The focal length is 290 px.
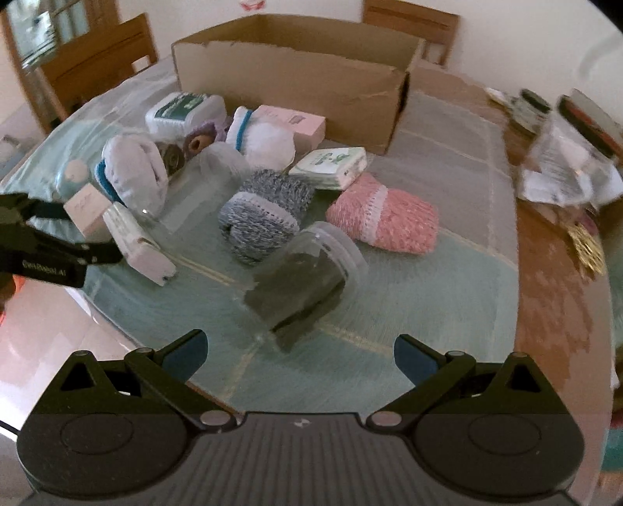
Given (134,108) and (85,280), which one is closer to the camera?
(85,280)

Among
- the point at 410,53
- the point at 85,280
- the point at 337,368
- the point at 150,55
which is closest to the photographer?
the point at 337,368

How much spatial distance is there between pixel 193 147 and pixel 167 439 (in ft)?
0.870

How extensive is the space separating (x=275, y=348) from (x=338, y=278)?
6.2 cm

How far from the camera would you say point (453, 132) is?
13.09 inches

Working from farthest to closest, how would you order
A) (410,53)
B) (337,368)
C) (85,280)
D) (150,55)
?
1. (150,55)
2. (410,53)
3. (85,280)
4. (337,368)

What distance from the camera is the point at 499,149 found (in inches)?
12.84

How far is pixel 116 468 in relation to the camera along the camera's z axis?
0.033 metres

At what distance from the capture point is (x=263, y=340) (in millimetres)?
180

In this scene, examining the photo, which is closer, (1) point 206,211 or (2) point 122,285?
(2) point 122,285

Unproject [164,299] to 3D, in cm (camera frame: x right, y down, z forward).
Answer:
(-10.2, 2.4, 19.1)

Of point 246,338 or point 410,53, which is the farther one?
point 410,53

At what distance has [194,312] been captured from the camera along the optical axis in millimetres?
187

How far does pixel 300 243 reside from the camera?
0.178 metres

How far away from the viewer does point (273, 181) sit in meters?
0.211

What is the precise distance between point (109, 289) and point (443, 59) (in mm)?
1258

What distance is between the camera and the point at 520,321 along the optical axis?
0.195 metres

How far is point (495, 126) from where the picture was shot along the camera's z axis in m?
0.364

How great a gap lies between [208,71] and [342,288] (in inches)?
11.67

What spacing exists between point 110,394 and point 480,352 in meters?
0.221

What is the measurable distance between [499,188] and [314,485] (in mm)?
356

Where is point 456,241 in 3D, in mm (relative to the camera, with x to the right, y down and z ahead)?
(136, -23, 232)

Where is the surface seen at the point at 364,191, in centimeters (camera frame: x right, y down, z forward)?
(4.4, -5.6, 20.8)
